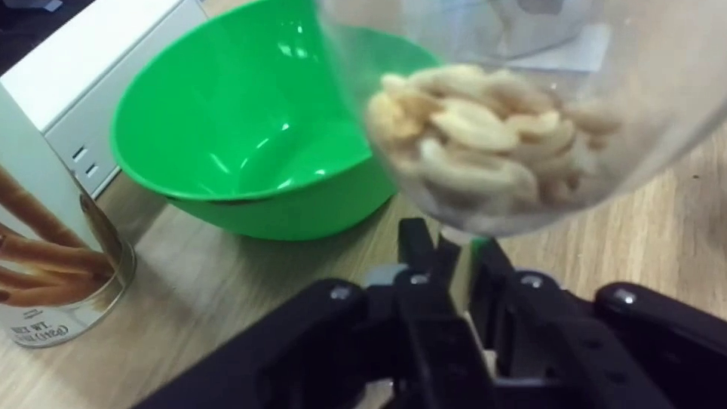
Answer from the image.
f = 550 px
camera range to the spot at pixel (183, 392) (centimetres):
9.0
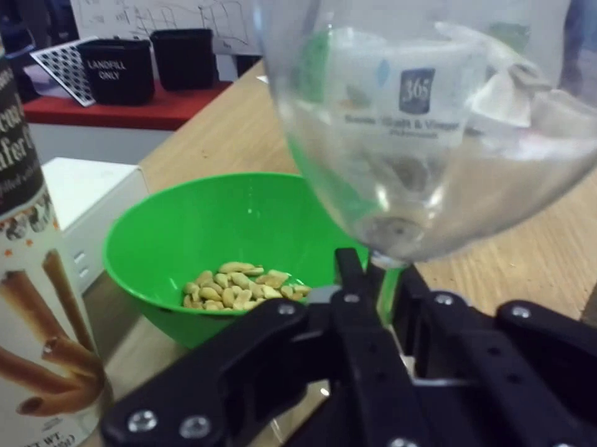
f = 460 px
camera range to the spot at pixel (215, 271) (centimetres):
30.8
